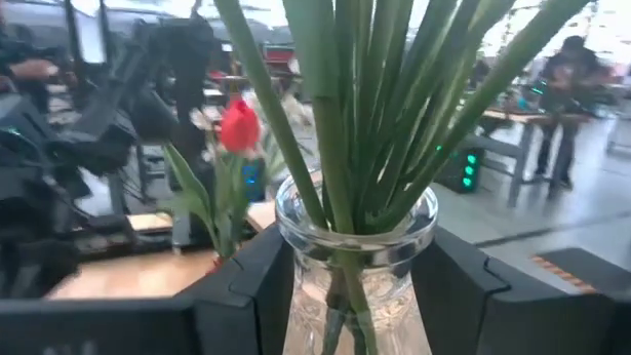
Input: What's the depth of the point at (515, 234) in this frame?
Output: 2.39 m
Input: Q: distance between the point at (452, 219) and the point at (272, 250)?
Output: 2.84 m
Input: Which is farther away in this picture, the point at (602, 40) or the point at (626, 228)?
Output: the point at (602, 40)
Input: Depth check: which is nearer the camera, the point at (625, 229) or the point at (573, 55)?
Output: the point at (625, 229)
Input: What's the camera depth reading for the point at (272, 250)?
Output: 0.08 m
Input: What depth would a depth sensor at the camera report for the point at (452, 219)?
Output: 2.67 m
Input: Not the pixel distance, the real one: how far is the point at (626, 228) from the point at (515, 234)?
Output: 0.93 m
